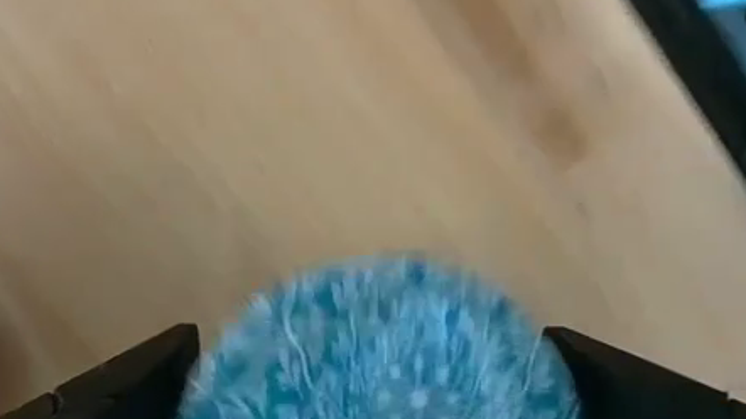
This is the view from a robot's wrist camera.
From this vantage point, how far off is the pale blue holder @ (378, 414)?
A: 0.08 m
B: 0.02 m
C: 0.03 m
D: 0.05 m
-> A
